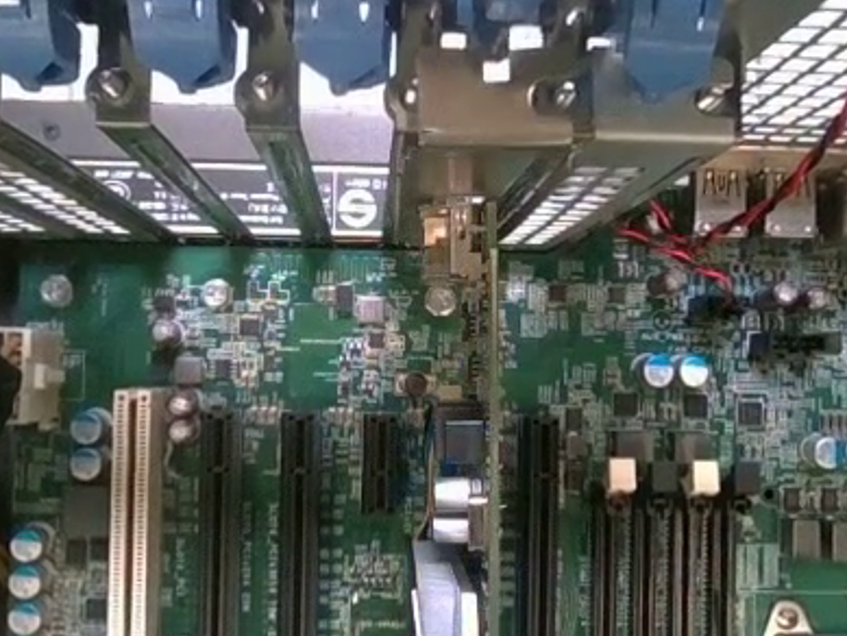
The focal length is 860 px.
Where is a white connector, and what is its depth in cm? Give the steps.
Pixel: (33, 349)
Edge pixels: (21, 327), (21, 423)
Span in the image = 423 − 327 = 96 px
Actual span ≈ 2.3 cm
Depth = focal length × actual span / span in the image = 860 × 2.3 / 96 = 20.6 cm
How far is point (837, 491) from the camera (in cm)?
22.6
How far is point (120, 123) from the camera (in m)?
0.12
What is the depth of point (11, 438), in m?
0.22
